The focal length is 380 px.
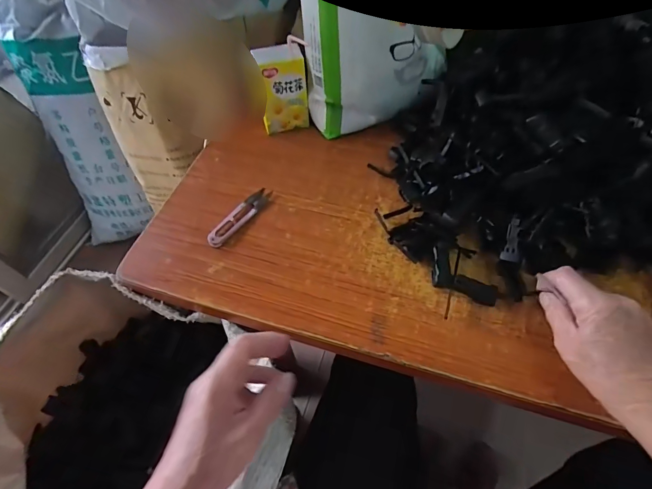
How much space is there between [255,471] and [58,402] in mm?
311

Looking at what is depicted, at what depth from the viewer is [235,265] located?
43.9cm

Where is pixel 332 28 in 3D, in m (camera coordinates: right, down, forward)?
(0.008, -0.240, 0.419)

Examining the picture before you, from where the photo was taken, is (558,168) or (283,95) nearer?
(558,168)

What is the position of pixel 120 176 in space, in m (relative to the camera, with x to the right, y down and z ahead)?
(-0.529, -0.175, 0.971)

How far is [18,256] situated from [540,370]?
1275 millimetres

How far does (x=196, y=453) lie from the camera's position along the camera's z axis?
0.252 metres

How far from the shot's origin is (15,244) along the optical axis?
40.93 inches

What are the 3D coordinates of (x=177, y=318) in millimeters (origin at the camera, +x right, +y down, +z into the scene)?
(-171, 85, 435)

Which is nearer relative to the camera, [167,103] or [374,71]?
[374,71]

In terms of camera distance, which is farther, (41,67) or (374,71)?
(41,67)

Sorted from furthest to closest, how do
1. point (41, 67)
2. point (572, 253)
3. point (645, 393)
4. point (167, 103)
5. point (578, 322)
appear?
point (41, 67) → point (167, 103) → point (572, 253) → point (578, 322) → point (645, 393)

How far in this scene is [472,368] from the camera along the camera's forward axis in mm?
362

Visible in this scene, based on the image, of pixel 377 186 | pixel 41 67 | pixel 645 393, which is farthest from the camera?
pixel 41 67

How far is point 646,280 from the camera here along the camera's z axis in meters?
0.401

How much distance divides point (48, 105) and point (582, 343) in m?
1.071

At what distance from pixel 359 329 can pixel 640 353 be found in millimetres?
230

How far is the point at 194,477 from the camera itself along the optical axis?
0.244 meters

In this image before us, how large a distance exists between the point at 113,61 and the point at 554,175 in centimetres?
65.9

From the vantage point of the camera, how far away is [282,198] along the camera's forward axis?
19.28 inches

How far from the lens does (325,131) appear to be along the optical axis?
54.5 cm

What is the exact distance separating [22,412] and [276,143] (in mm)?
474

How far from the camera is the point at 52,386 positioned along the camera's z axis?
49.6 cm
